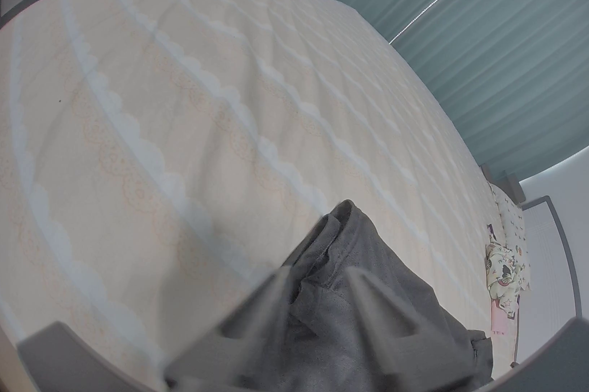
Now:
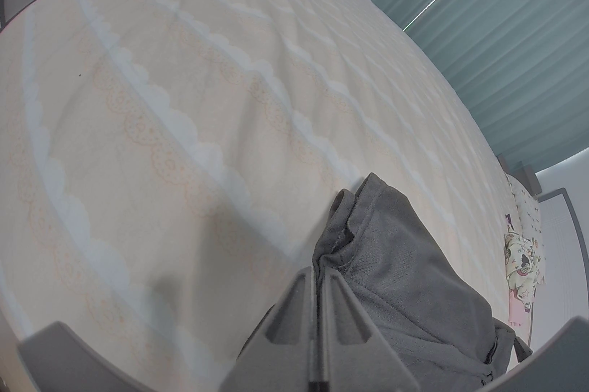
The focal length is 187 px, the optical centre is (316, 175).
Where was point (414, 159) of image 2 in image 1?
[386, 178]
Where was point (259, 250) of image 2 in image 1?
[219, 274]
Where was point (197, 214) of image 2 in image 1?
[163, 241]
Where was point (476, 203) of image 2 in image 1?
[454, 216]
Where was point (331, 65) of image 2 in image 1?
[305, 85]
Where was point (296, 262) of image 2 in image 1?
[255, 285]
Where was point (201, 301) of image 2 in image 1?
[167, 318]
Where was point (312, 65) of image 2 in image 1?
[284, 86]
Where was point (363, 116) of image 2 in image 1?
[333, 138]
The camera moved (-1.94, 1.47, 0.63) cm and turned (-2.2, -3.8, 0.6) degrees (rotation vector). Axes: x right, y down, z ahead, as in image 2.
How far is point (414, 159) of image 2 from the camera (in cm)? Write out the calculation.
In image 1: (386, 178)
Lens distortion: too large to triangulate
Depth ~ 22.9 cm
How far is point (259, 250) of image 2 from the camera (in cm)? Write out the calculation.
In image 1: (219, 274)
Lens distortion: too large to triangulate
Depth ~ 9.7 cm
